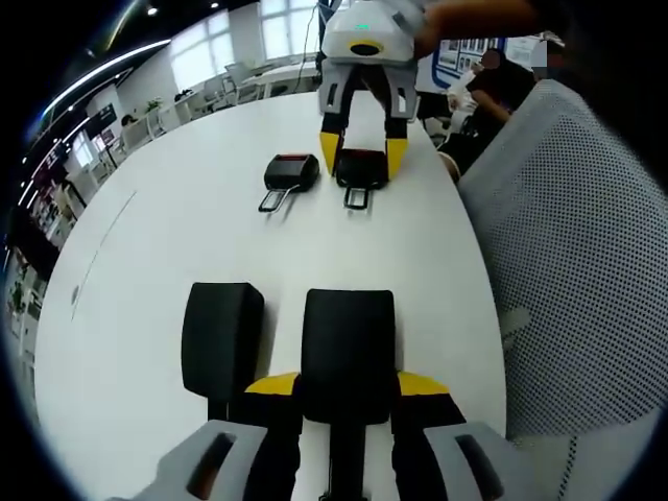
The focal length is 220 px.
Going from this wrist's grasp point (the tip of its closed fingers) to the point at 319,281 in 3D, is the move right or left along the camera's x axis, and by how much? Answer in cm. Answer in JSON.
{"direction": "left", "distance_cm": 2.1}

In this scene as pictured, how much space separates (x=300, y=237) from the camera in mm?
187

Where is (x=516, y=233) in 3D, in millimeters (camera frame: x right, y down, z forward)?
(158, -31, 158)

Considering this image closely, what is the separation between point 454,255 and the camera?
0.174 metres

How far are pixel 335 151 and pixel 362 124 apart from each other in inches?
6.23

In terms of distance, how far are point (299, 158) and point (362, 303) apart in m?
0.174

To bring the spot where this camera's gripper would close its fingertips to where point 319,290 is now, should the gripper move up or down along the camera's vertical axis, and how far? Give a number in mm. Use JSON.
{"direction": "up", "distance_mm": 45}

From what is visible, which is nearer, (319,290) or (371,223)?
(319,290)

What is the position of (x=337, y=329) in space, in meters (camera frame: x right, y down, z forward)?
(-0.003, 0.034, 0.116)

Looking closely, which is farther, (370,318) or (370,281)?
(370,281)

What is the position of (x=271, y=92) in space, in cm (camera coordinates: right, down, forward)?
(-68.4, -165.3, 154.6)

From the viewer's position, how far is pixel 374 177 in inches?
8.28

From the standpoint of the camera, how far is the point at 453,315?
146 millimetres

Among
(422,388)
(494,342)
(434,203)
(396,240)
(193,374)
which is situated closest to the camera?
(422,388)

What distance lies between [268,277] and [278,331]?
0.147 feet

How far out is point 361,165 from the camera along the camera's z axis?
0.211m

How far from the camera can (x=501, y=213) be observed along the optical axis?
0.575ft

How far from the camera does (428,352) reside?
0.134 metres

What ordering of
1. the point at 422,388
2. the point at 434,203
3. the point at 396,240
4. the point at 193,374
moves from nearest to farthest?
the point at 422,388, the point at 193,374, the point at 396,240, the point at 434,203

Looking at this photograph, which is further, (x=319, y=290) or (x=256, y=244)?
(x=256, y=244)

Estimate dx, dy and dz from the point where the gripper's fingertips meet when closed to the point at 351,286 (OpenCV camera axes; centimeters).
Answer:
(0.2, -4.4, 4.6)

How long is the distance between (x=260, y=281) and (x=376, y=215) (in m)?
0.116

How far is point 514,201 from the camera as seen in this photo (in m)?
0.159

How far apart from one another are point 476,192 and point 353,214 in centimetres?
14.5

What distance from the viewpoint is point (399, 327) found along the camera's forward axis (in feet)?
0.473

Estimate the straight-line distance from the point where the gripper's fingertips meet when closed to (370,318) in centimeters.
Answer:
3.2

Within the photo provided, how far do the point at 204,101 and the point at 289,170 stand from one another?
362.9 centimetres
